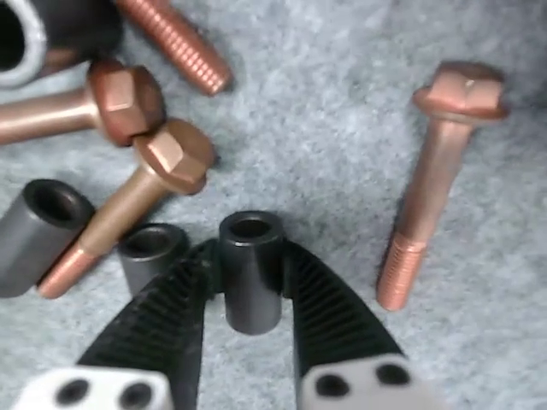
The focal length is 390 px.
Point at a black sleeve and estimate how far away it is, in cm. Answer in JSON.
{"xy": [252, 286], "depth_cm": 10.6}
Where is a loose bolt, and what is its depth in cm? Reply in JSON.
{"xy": [440, 171], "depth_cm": 9.6}
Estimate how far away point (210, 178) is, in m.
0.112
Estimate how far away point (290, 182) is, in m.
0.110
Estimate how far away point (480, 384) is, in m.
0.143
